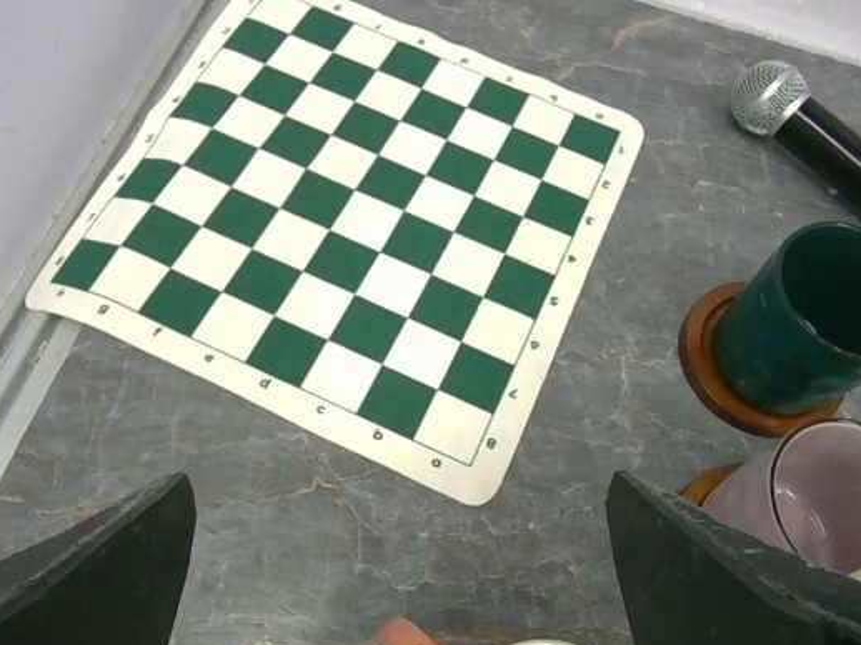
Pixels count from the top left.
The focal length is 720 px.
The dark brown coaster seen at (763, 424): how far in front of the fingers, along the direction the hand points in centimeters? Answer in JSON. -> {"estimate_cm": 19.0}
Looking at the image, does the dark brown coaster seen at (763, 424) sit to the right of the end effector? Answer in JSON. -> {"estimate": true}
